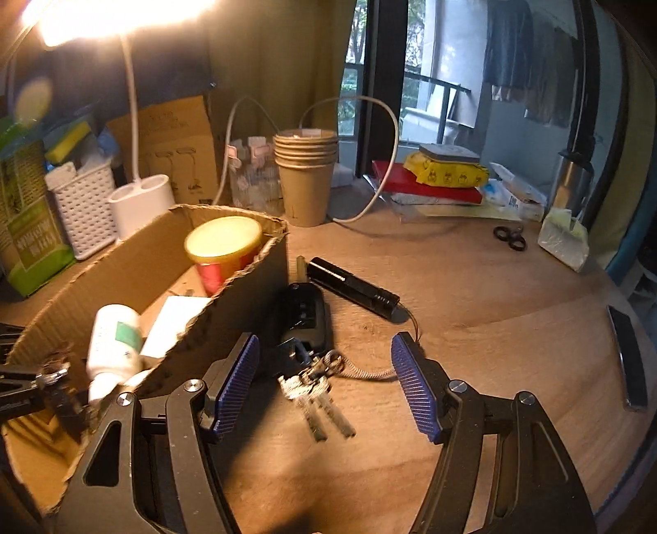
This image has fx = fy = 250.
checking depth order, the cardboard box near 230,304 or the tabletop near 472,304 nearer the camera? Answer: The cardboard box.
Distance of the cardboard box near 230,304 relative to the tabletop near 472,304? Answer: 0.216 meters.
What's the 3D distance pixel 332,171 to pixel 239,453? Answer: 0.286 meters.
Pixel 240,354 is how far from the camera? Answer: 0.097 meters.
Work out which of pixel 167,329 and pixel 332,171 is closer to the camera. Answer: Pixel 167,329.
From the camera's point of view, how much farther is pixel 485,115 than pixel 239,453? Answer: 1.414 meters.
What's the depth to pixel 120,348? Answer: 0.122 meters.
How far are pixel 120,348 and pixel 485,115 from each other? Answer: 2.465 meters.
